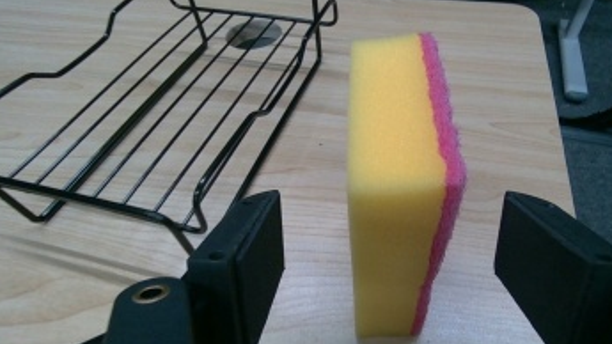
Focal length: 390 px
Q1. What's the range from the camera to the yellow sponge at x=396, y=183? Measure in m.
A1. 0.094 m

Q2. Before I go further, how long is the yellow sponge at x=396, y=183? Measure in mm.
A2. 124 mm

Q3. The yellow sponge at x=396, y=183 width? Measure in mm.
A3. 28 mm

